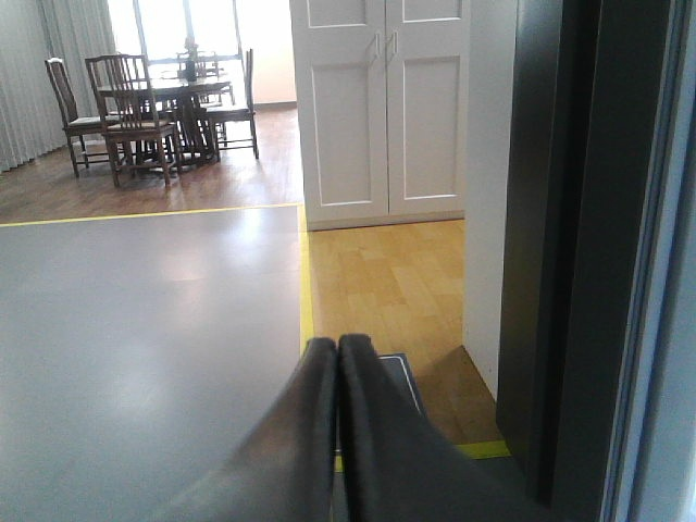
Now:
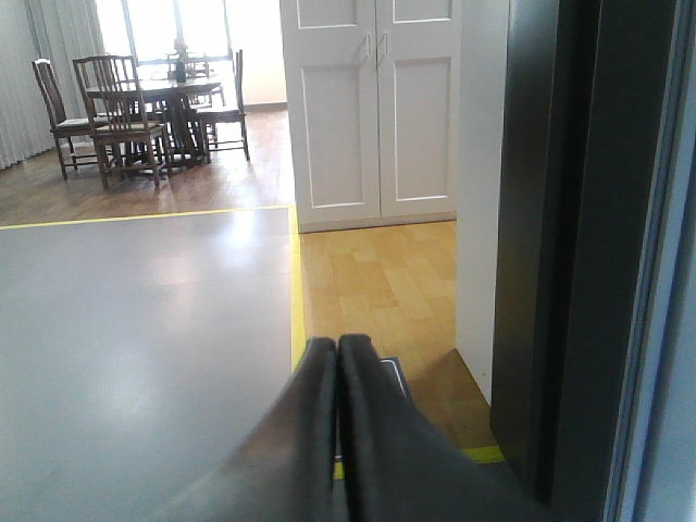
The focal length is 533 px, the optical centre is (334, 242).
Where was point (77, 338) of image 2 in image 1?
[89, 333]
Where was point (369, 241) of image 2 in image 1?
[377, 240]
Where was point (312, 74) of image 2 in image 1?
[321, 73]
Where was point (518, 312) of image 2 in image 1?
[524, 309]
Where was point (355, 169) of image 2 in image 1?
[363, 167]
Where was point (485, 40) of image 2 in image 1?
[493, 40]
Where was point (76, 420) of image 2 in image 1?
[88, 413]
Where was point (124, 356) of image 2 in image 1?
[135, 350]
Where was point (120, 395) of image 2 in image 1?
[131, 389]
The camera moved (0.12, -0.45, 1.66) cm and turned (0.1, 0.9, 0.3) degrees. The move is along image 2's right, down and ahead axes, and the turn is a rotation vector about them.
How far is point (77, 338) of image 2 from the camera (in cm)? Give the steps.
Same point in image 1: (89, 333)
Lens distortion: small
Without the rotation = (89, 333) rotated by (-0.1, -0.9, -0.3) degrees = (79, 336)
Parallax in x = 79 - 77 = 2 px, too small to triangulate
Estimated depth: about 192.8 cm
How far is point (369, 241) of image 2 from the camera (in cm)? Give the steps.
Same point in image 1: (377, 240)
Lens distortion: small
Without the rotation = (377, 240) rotated by (-0.1, -0.9, -0.3) degrees = (369, 241)
Parallax in x = 369 - 369 = 0 px, too small to triangulate
Estimated depth: about 253.0 cm
